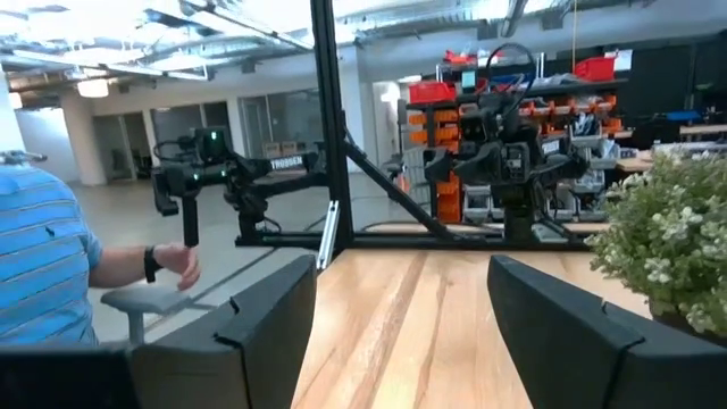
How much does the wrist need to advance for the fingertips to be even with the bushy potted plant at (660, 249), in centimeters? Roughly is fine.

18 cm

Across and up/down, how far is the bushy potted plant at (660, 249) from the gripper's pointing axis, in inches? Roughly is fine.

9 in right, 3 in down

